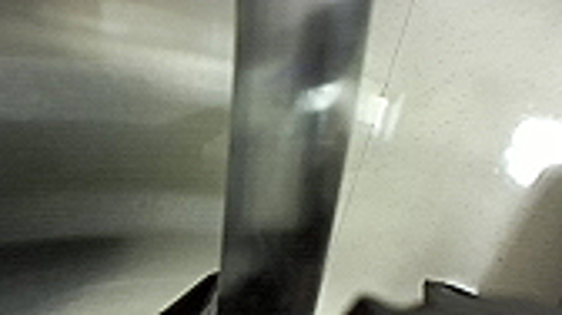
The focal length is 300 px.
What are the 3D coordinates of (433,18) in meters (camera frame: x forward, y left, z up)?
(0.675, -0.342, 0.311)

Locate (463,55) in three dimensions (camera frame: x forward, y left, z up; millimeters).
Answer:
(687, -416, 232)

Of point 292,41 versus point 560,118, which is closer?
point 292,41

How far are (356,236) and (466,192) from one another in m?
0.291

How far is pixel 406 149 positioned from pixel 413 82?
0.161m

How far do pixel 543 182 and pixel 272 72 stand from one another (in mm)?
863

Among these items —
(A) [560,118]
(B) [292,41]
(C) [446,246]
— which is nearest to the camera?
(B) [292,41]

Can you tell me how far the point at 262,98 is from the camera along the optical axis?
0.072 metres

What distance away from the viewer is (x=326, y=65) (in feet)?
0.227

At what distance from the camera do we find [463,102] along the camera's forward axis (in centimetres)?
70.6

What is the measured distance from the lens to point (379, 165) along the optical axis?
0.754 meters

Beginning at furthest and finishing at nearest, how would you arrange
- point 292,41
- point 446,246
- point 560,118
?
1. point 446,246
2. point 560,118
3. point 292,41

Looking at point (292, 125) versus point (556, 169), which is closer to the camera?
point (292, 125)

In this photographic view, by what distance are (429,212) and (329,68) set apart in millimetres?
797

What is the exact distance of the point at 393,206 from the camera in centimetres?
77.1

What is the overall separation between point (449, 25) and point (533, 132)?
0.303 m

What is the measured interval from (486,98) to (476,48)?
117 millimetres

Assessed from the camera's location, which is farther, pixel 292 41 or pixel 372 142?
pixel 372 142

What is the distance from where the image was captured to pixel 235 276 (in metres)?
0.088

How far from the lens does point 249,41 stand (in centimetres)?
7.0

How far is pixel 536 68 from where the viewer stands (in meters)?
0.646

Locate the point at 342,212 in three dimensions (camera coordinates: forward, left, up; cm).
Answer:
(77.0, -15.9, -14.1)

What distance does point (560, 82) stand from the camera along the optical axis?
635mm
